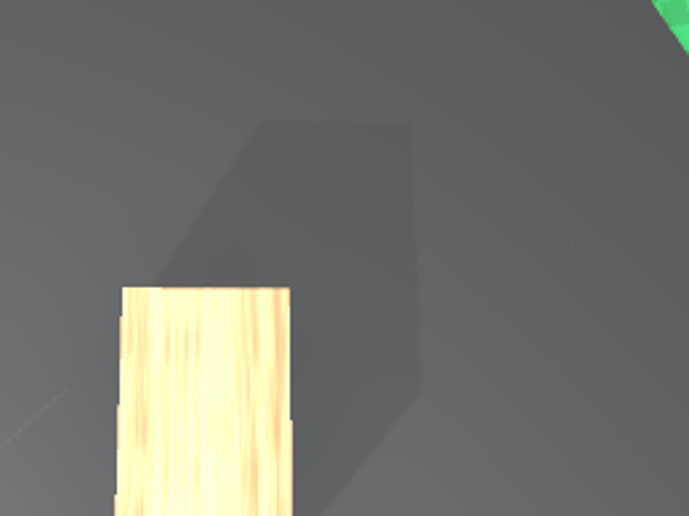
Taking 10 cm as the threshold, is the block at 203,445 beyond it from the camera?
yes
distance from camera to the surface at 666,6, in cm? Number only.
37.2
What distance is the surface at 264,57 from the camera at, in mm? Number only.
343
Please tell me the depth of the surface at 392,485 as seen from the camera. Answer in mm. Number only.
323
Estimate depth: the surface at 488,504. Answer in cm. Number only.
32.6
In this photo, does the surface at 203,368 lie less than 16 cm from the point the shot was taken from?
no
